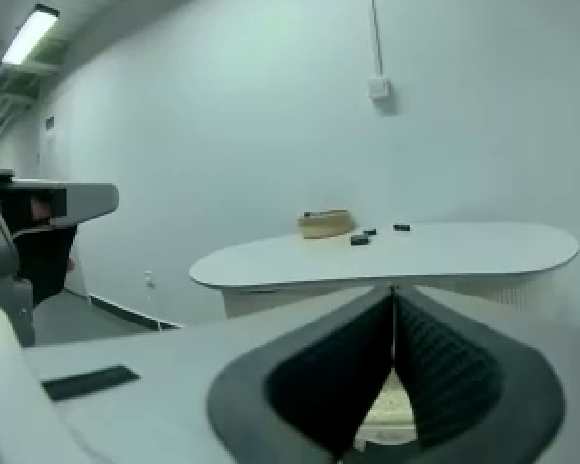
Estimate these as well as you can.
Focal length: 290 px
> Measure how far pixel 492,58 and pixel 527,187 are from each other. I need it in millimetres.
556mm
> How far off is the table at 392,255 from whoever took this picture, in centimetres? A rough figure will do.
84cm
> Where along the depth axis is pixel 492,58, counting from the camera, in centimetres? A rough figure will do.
80cm
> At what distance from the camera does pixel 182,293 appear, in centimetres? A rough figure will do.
203cm
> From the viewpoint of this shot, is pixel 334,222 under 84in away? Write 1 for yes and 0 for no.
1
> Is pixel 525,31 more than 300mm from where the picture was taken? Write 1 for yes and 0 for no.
1
